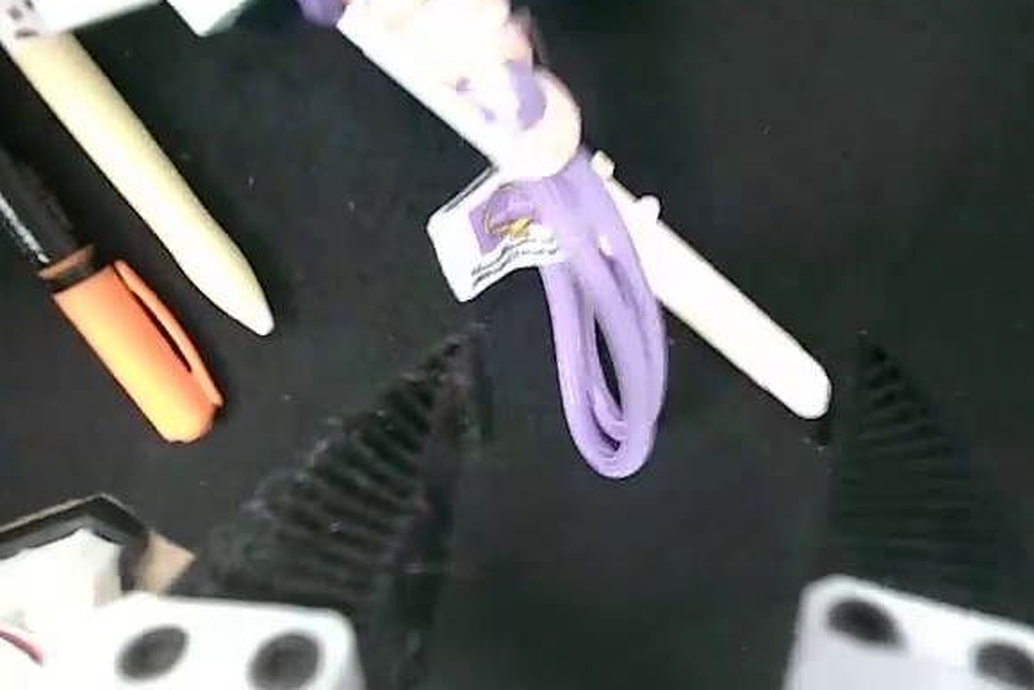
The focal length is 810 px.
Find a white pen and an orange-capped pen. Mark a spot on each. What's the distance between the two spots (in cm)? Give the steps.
White pen: at (54, 61), depth ≈ 14.7 cm
Orange-capped pen: at (116, 314), depth ≈ 16.7 cm
Offset in the image plane ≈ 4.7 cm
Depth offset = 16.7 − 14.7 = 2.0 cm
Total distance = √(offset in the image plane² + depth offset²) = √(4.7² + 2.0²) = 5.1 cm
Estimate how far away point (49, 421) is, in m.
0.18
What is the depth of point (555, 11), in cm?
16.0
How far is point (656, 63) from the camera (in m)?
0.17
